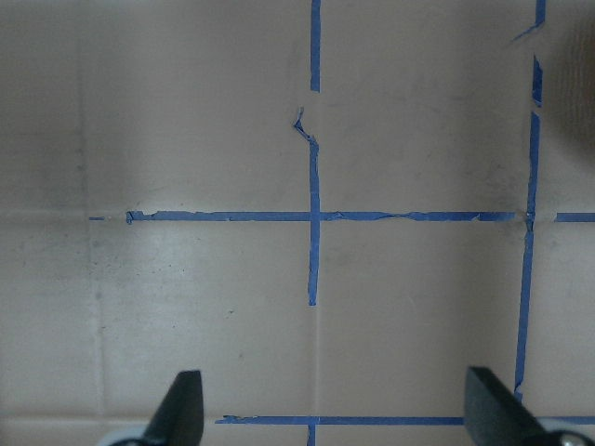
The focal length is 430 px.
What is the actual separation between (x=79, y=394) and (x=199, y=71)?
0.395 metres

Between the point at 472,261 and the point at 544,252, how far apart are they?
8.0 cm

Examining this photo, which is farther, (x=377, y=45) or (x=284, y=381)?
(x=284, y=381)

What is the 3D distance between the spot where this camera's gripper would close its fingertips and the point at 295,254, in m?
0.320

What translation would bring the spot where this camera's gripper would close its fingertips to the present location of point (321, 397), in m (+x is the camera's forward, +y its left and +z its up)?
(0.337, -0.010, -0.145)

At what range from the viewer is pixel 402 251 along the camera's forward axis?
0.477 m

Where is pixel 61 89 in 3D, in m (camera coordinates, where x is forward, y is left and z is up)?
(0.461, 0.260, 0.140)

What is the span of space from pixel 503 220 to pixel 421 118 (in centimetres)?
14.4

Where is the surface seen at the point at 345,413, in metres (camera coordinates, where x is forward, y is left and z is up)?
(0.499, -0.049, -0.226)

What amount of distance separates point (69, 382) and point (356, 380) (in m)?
0.334

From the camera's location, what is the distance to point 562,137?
462mm

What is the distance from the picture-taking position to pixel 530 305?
483 millimetres

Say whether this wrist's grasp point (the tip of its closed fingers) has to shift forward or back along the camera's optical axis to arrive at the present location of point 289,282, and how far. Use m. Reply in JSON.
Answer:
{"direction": "forward", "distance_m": 0.322}

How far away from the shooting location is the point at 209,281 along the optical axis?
1.583 feet

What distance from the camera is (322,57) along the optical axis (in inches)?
17.90

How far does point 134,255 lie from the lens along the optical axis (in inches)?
18.90

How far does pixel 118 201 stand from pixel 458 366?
16.78 inches

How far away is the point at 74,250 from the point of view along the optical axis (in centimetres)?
48.0

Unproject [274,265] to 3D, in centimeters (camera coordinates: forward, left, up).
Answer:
(48.0, 3.2, -5.1)

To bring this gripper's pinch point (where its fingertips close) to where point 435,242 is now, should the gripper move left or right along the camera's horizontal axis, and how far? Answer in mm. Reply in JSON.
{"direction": "right", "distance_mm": 136}

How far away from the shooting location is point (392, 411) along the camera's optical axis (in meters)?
0.498

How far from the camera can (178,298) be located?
485mm

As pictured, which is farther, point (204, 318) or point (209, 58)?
point (204, 318)

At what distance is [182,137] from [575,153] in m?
0.426

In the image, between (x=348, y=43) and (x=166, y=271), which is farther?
(x=166, y=271)
